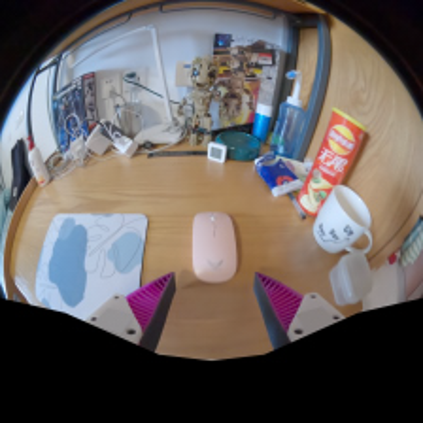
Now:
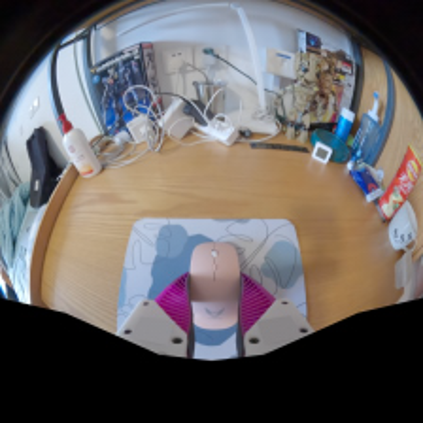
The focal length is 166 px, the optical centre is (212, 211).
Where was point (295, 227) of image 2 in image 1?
[147, 221]
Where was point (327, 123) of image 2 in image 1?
[244, 125]
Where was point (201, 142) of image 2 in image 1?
[112, 157]
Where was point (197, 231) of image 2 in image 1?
[80, 222]
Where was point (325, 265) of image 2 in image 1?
[172, 259]
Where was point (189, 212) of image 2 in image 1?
[81, 209]
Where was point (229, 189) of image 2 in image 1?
[111, 192]
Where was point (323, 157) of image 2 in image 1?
[219, 157]
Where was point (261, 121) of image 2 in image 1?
[167, 133]
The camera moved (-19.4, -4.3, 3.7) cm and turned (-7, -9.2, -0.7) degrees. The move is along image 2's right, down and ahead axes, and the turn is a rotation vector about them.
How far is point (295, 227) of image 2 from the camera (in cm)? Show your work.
In image 1: (147, 221)
Lens distortion: too large to triangulate
Estimated depth ≈ 23.9 cm
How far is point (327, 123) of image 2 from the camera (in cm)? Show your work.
In image 1: (244, 125)
Lens distortion: too large to triangulate
Estimated depth ≈ 36.8 cm
